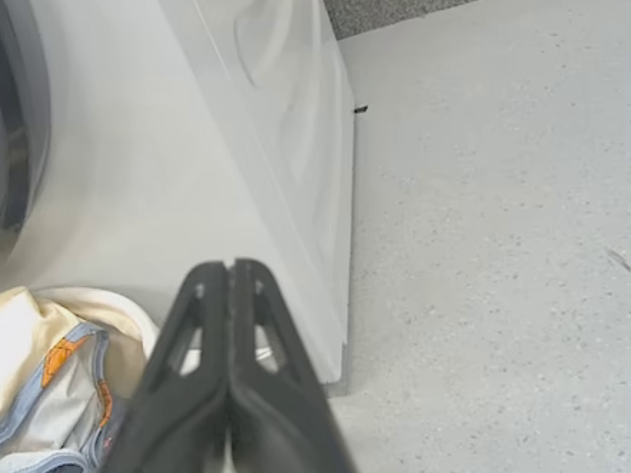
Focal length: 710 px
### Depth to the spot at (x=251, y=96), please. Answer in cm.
roughly 48.9 cm

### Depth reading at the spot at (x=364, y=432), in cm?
roughly 60.6 cm

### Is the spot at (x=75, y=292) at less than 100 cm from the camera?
yes

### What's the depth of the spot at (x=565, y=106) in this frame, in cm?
roughly 83.6 cm

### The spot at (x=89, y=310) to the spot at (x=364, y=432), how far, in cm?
roughly 25.0 cm

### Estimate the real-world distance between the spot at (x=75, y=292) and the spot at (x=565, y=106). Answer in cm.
roughly 59.8 cm

